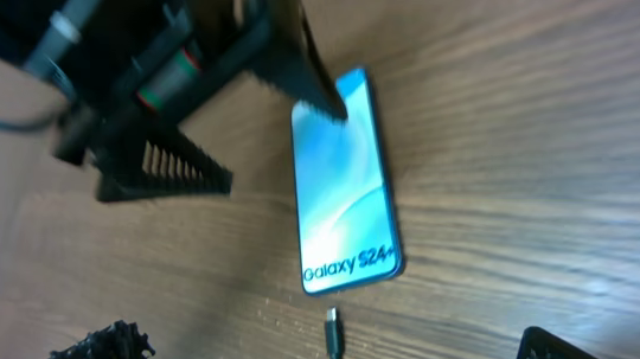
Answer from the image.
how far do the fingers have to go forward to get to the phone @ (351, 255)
Approx. 138mm.
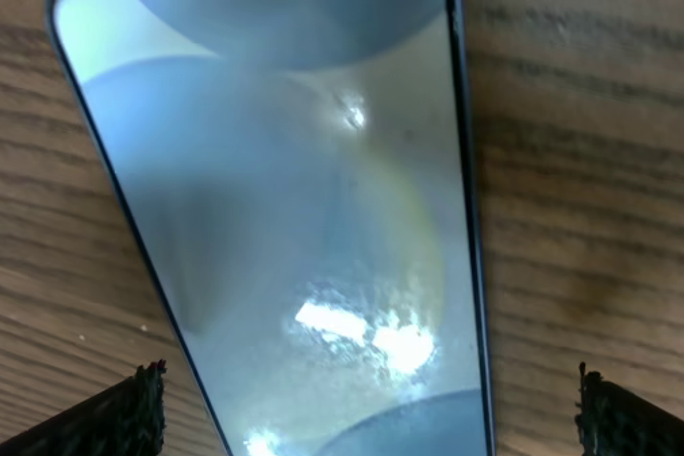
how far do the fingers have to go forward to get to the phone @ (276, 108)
Approx. 17mm.
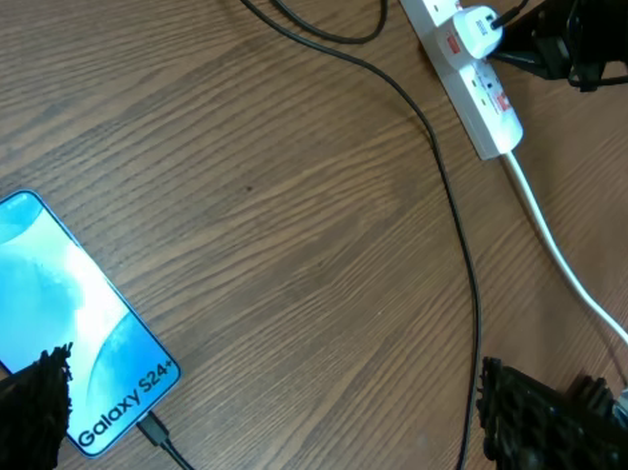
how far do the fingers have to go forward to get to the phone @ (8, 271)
Approx. 146mm.
